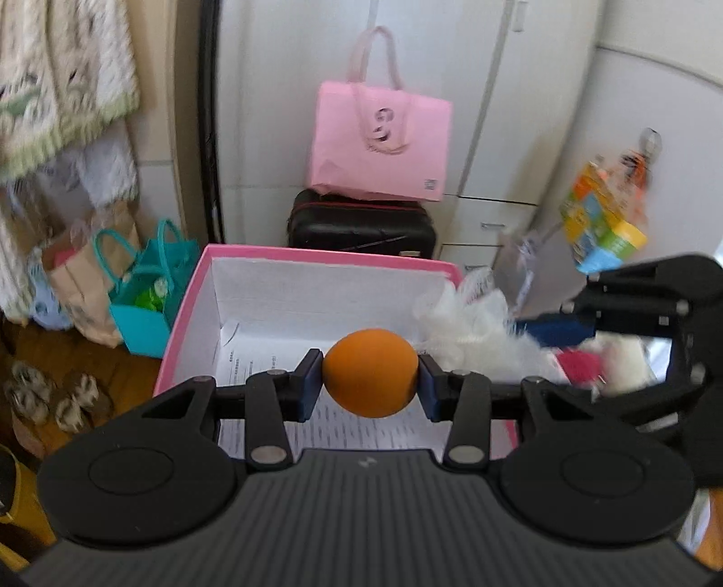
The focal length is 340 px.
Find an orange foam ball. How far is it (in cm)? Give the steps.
Position in the image: (370, 370)
Opposite edges: (323, 373), (416, 373)
Span in the image = 416 − 323 = 93 px
Physical span ≈ 3.7 cm
Distance = focal length × physical span / span in the image = 340 × 3.7 / 93 = 13.5 cm
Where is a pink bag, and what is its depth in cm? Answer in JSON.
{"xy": [380, 141], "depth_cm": 72.2}
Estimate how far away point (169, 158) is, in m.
0.842
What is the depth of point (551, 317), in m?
0.149
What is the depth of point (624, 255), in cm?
66.7
